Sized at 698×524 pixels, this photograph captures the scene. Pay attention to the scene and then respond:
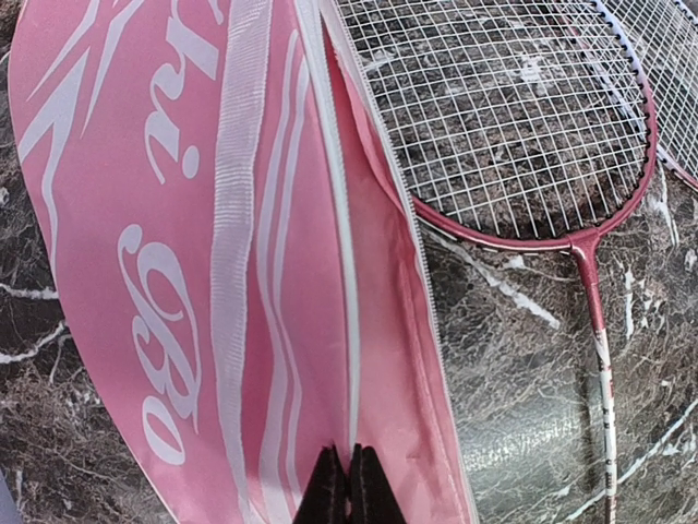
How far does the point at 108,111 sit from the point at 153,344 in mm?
128

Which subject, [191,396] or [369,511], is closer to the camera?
[369,511]

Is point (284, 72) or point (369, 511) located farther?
point (284, 72)

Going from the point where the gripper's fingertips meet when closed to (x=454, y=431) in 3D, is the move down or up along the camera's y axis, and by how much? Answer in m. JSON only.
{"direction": "down", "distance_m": 0.027}

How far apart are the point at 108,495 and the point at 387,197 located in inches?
8.96

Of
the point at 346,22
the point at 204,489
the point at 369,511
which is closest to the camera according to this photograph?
the point at 369,511

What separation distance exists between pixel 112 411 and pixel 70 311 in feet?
0.19

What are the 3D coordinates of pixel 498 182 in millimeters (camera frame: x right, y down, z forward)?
(79, -40, 171)

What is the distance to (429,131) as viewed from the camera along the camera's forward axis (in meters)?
0.17

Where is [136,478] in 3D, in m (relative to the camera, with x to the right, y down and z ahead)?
(-0.111, 0.118, 0.161)

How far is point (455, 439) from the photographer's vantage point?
0.534 feet

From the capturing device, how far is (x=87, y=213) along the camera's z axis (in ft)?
0.54

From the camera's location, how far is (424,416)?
0.531ft

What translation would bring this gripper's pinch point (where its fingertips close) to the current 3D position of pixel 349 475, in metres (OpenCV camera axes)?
(0.000, -0.004, -0.013)

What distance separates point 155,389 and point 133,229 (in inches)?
3.08

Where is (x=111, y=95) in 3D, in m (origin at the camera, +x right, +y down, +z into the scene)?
(-0.127, -0.094, 0.168)

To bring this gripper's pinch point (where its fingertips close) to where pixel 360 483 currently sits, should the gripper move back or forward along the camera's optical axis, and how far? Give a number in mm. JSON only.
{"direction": "back", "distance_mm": 20}

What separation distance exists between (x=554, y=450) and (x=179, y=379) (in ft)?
0.65

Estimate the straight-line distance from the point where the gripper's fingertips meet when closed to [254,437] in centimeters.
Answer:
7.8

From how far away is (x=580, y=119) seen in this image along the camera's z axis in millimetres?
173

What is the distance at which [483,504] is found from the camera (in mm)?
162

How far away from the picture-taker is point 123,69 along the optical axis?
16.8cm

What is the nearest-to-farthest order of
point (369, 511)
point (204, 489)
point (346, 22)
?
1. point (369, 511)
2. point (204, 489)
3. point (346, 22)

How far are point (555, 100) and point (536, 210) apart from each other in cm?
6.9

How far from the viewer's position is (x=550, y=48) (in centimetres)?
17.6

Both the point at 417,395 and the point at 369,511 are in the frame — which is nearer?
the point at 369,511

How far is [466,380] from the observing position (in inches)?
6.53
